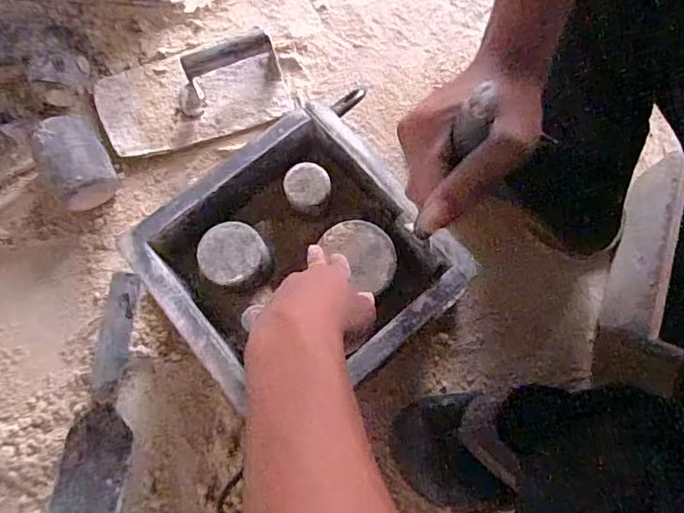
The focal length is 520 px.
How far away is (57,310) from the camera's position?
605 mm

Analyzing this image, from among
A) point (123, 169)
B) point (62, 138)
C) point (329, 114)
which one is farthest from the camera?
point (123, 169)

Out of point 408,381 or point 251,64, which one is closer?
point 408,381

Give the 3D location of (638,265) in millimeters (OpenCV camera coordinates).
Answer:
(303, 9, 521)

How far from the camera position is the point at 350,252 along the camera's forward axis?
47.9 cm

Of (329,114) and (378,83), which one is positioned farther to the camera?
(378,83)

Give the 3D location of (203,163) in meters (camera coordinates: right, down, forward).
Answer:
(-0.166, -0.113, 0.632)

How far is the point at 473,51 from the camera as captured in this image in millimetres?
667

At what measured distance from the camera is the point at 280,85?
0.653 metres

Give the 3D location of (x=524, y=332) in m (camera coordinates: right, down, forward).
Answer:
(0.203, 0.083, 0.579)

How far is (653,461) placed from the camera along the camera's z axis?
399 mm

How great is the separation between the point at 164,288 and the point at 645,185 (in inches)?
20.27

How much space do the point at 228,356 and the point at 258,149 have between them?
19.5 centimetres

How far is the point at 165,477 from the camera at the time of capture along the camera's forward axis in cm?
55.8

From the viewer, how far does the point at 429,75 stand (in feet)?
2.164

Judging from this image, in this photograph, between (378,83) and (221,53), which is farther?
(378,83)

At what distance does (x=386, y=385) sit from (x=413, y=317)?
5.07 inches

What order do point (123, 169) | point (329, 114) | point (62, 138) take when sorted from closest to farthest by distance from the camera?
point (329, 114) < point (62, 138) < point (123, 169)

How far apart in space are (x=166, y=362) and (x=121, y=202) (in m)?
0.195

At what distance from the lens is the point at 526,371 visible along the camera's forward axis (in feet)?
1.860

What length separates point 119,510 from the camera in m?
0.549

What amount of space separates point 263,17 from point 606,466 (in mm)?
640

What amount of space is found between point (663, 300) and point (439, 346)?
8.73 inches
